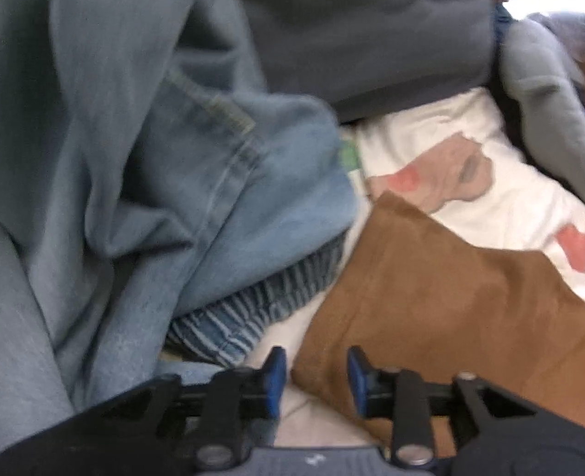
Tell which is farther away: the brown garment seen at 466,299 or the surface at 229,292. the brown garment seen at 466,299
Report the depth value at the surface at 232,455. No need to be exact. 57 millimetres
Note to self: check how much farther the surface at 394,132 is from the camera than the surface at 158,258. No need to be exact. 197 millimetres
